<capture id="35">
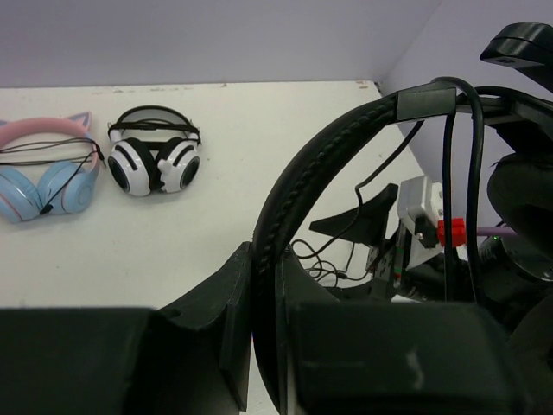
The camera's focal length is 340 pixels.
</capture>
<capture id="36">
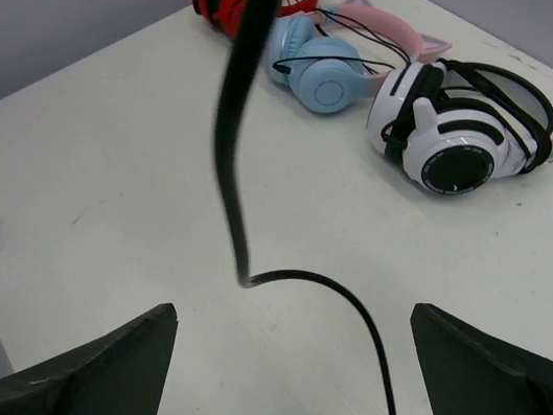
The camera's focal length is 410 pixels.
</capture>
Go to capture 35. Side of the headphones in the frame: left.
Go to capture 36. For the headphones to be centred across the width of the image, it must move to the left.
